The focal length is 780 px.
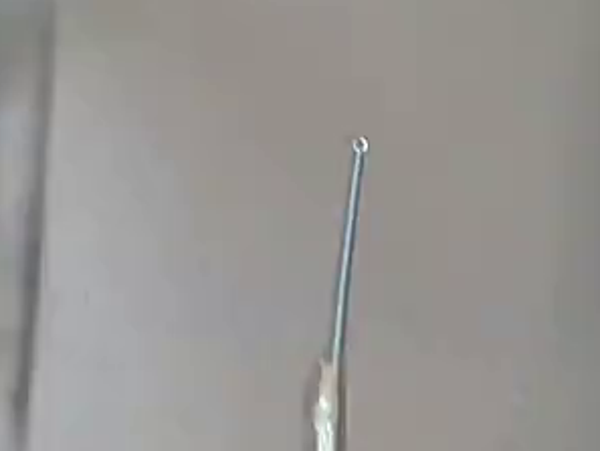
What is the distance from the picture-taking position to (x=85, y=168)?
0.374 metres

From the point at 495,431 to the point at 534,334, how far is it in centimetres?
4.9

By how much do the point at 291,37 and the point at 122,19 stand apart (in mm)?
79

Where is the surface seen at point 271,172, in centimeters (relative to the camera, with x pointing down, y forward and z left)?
(-2.4, 36.8, 1.3)

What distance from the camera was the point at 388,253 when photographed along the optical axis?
36.4 centimetres

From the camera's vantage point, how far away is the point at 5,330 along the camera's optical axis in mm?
378

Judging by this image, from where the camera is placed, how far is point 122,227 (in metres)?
0.373

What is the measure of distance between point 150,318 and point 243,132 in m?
0.098

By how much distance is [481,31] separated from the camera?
36.0 cm

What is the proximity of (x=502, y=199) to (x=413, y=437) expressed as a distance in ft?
0.389

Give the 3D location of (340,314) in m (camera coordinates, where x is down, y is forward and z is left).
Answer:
(0.042, 0.366, -0.019)

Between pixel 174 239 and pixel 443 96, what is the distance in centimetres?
14.0

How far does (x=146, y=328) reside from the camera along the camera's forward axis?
0.373m

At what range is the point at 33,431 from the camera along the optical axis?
37.8 centimetres

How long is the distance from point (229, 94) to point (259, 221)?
6.0 centimetres

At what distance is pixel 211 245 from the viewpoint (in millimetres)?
370

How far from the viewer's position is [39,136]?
37.5 centimetres

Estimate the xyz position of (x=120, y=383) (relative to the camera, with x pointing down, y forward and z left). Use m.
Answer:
(0.077, 0.374, 0.088)
